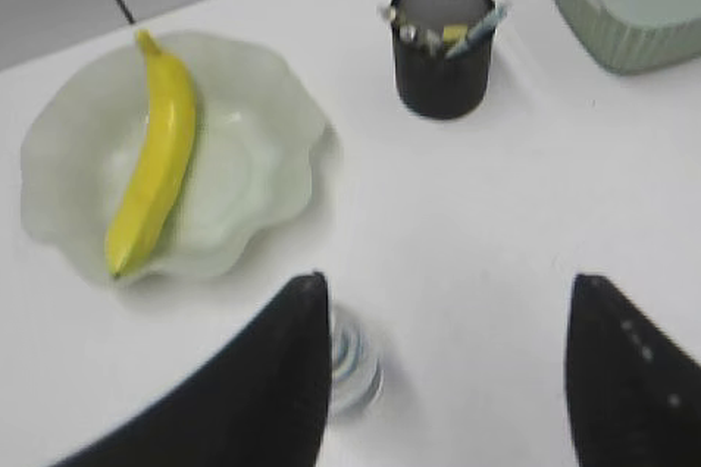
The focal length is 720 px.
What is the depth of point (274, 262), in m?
0.542
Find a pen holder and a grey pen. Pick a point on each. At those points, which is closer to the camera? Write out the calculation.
Pen holder: pixel (440, 88), depth ≈ 55.8 cm
Grey pen: pixel (498, 12), depth ≈ 50.5 cm
Depths: 50.5 < 55.8
Closer to the camera: grey pen
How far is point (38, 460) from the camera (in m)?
0.478
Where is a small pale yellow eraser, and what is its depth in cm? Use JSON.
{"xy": [453, 33], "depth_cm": 53.8}
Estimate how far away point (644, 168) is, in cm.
58.1
